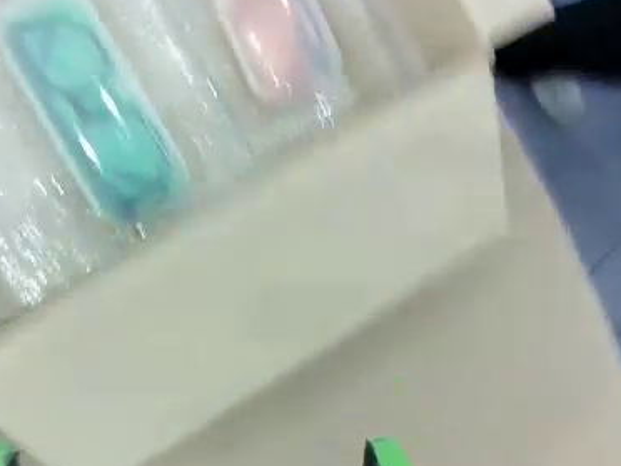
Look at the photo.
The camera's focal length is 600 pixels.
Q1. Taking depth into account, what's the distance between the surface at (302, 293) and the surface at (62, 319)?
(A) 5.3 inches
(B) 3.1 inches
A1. A

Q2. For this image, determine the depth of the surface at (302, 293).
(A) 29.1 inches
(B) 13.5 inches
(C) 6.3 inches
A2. B

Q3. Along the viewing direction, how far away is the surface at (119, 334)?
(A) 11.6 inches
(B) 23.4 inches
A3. A

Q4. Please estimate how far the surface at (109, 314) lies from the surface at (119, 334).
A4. 0.6 inches

